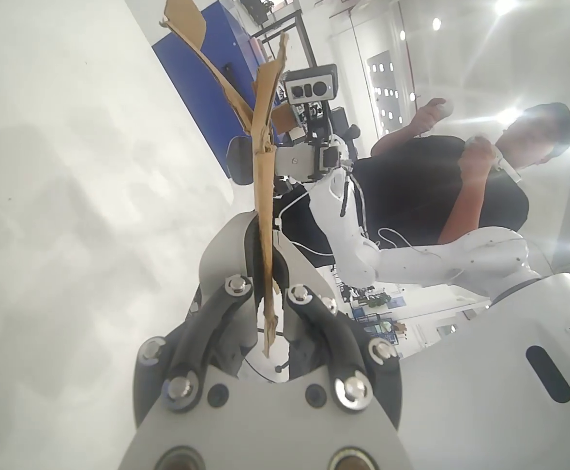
How far is the surface at (301, 300) from where the picture was taken?
Answer:
In camera coordinates, the surface at (301, 300) has a depth of 0.1 metres.
Judge whether the surface at (390, 374) lies more than 0.1 metres away from the camera.
Answer:
nope
Is the surface at (456, 4) or the surface at (379, 99) the nearer one?
Answer:
Looking at the surface at (456, 4) and the surface at (379, 99), the camera sits closer to the surface at (456, 4).
I'd like the distance from the camera to the surface at (259, 0).
Answer:
The distance between the lens and the surface at (259, 0) is 5.2 metres.
